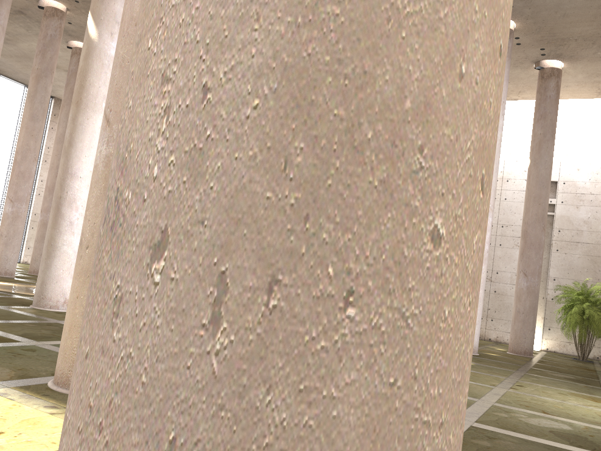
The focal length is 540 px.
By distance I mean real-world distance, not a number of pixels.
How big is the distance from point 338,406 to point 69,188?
12321mm

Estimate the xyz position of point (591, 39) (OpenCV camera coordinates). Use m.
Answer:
(9.43, -6.03, 17.51)

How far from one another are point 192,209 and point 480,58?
1.83ft

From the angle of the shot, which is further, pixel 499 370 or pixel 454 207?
pixel 499 370

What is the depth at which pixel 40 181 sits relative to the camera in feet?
110

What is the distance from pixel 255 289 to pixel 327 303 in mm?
107

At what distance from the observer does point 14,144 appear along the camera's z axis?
31.9 m

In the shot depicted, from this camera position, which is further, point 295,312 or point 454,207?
point 454,207

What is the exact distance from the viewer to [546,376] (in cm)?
1317

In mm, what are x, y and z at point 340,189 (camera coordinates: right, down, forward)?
(60, -53, 805)

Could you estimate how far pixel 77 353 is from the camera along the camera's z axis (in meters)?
0.98

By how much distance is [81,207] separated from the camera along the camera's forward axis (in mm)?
12049

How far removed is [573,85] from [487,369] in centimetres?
1361

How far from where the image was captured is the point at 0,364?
608 cm

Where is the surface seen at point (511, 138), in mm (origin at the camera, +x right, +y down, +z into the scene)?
(9714, -4017, 24819)

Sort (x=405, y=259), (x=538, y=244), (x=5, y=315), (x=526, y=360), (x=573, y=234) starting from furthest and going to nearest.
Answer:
1. (x=573, y=234)
2. (x=538, y=244)
3. (x=526, y=360)
4. (x=5, y=315)
5. (x=405, y=259)

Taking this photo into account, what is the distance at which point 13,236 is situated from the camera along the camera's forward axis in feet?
64.9

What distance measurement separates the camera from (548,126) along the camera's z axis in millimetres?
19162

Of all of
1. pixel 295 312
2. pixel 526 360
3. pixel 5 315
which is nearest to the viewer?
pixel 295 312

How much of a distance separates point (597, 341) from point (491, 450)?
19.6m

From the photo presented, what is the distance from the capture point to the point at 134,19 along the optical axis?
571cm

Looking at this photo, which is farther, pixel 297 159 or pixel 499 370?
pixel 499 370

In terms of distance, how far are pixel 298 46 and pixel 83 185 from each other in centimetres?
1226
